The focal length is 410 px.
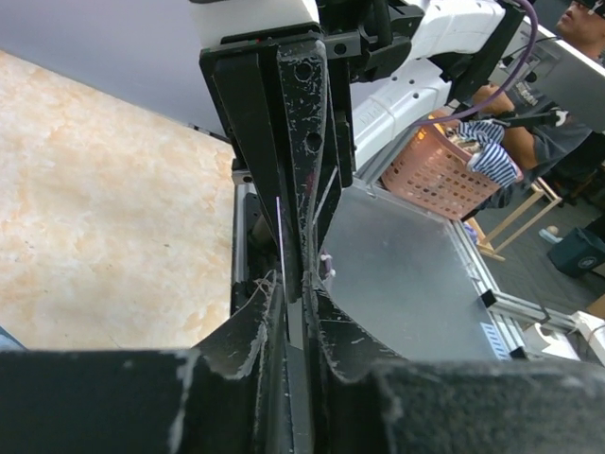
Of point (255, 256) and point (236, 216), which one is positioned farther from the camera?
point (236, 216)

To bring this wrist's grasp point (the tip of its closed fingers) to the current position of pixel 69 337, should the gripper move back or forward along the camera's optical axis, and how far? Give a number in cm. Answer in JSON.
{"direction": "forward", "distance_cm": 21.1}

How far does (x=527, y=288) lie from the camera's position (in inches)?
121.52

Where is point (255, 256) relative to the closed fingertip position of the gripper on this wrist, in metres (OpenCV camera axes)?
(-0.059, 0.020, 0.392)

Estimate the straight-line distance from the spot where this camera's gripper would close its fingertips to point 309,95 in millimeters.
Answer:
91

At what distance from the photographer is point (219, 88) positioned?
0.191 meters

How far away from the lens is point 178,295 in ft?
1.483

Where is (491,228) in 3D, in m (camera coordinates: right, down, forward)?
(1.588, 0.012, 3.473)

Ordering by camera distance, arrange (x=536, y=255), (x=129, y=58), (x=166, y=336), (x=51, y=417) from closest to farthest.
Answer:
(x=51, y=417) < (x=166, y=336) < (x=129, y=58) < (x=536, y=255)

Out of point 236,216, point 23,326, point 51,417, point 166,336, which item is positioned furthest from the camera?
point 236,216

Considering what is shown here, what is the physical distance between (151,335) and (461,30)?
43.4 centimetres

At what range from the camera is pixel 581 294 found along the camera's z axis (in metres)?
3.626

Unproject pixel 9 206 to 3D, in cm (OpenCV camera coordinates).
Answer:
(-30.7, -2.1, 41.6)

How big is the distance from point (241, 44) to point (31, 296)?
320 mm

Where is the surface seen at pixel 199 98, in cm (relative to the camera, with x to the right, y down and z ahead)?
(-18.6, -23.2, 73.4)

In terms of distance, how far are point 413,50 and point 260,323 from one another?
34.6 cm

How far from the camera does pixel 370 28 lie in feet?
0.969

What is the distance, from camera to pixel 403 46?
0.312 m

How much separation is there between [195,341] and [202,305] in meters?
0.393

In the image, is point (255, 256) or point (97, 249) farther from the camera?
point (255, 256)

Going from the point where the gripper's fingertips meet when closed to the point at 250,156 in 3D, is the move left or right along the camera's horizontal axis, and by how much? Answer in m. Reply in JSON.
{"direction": "left", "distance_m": 0.022}

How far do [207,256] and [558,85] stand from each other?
865 millimetres

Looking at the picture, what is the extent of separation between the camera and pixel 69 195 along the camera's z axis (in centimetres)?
46.6

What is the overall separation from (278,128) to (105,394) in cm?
18.0

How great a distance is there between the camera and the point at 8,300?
1.160ft

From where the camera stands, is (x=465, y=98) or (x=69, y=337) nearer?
(x=69, y=337)

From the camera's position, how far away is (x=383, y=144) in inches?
19.72
